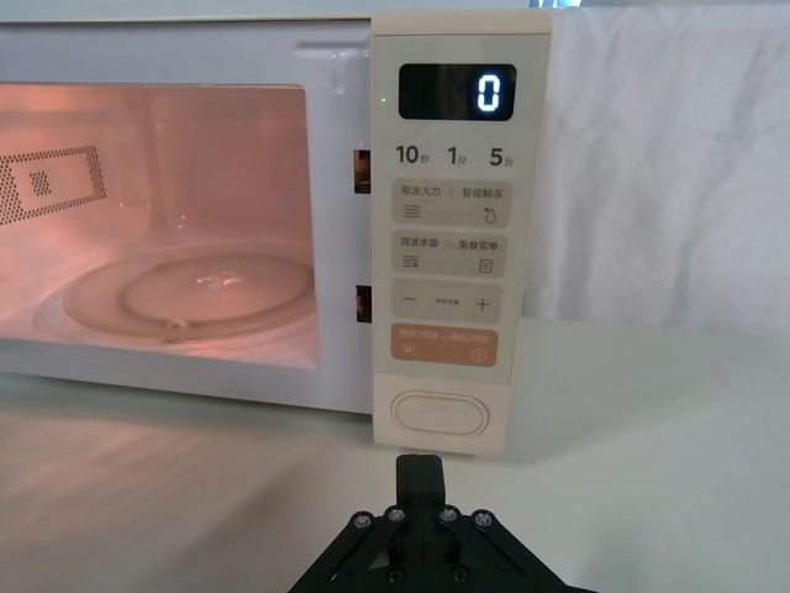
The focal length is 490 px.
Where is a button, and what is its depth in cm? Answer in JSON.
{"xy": [417, 410], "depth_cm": 29.1}
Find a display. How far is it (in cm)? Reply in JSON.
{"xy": [435, 92], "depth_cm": 22.2}
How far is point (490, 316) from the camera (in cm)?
26.0
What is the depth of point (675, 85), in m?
0.476
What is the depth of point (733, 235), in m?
0.515
